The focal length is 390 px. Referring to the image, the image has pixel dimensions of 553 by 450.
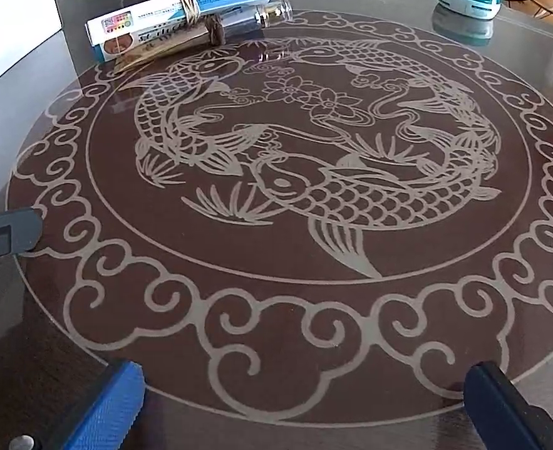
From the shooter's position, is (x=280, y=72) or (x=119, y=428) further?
(x=280, y=72)

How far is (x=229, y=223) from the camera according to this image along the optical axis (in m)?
0.153

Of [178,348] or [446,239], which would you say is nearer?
[178,348]

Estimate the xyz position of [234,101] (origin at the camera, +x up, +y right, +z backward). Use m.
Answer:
(0.071, -0.025, -0.213)

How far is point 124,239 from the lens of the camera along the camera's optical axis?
0.151 meters

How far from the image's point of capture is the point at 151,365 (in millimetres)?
116

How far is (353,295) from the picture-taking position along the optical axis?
130mm

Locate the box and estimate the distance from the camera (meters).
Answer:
[176,10], 0.245 meters

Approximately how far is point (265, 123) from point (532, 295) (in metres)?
0.150

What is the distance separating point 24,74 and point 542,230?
1.349 feet

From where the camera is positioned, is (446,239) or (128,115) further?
(128,115)

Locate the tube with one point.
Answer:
[260, 13]

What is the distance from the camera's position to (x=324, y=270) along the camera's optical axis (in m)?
0.137

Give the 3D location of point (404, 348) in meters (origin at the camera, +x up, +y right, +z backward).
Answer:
(-0.040, 0.042, -0.116)

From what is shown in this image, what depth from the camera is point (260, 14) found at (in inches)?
9.94

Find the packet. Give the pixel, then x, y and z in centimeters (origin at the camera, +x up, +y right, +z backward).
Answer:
[163, 44], at (13.3, -8.4, -25.4)

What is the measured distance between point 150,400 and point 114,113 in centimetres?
17.3

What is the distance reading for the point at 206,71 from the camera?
241 millimetres

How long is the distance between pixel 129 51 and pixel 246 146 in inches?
6.20

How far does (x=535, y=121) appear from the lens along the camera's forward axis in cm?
20.2
